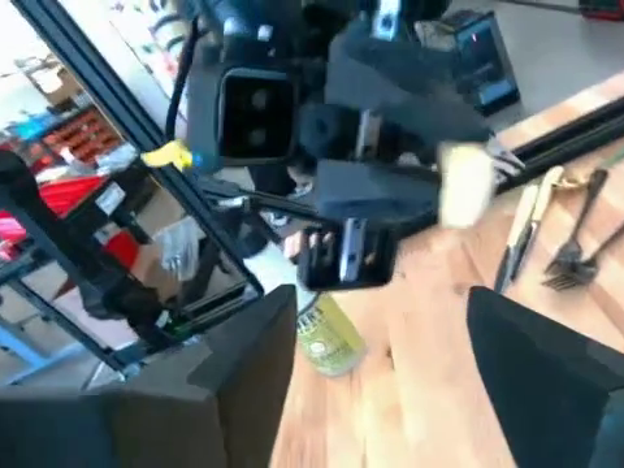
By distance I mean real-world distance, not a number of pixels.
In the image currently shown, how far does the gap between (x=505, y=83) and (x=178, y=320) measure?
231.0 centimetres

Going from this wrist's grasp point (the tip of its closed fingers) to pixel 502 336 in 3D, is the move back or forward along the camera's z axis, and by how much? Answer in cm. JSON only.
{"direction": "back", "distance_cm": 2.3}

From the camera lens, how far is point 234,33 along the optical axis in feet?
0.675

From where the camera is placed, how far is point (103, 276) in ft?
2.368

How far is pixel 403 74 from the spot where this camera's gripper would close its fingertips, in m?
0.103

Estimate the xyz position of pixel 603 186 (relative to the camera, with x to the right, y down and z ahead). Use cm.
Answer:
(37.1, -6.0, 50.4)

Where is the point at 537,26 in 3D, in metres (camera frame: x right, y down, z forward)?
(1.720, -1.583, 3.050)

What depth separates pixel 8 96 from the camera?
14.090 ft

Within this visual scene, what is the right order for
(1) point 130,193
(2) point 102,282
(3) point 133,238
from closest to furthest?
(2) point 102,282
(1) point 130,193
(3) point 133,238

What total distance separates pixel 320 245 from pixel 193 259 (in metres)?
2.169

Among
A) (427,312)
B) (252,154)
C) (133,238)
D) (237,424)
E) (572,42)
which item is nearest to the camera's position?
(237,424)

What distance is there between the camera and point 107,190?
185.9cm

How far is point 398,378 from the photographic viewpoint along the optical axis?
0.458 meters

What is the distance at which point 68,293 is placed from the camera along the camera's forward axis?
6.006ft

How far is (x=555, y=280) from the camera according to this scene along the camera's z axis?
1.438 ft

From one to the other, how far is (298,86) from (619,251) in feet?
1.321

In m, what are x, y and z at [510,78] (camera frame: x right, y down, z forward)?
(1.149, -0.900, 2.339)

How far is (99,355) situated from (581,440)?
226.7cm

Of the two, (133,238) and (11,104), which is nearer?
(133,238)

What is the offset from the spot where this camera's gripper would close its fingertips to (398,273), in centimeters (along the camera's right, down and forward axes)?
(10.5, 3.9, 48.7)

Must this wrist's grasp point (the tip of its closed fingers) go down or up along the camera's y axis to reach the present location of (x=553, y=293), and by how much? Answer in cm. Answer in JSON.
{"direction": "down", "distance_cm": 4.6}

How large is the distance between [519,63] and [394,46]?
121.08 inches

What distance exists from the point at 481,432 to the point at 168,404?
39.2 centimetres

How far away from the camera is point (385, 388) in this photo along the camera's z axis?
0.458m

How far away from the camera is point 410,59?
0.587 feet

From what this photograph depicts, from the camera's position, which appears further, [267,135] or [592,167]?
[592,167]
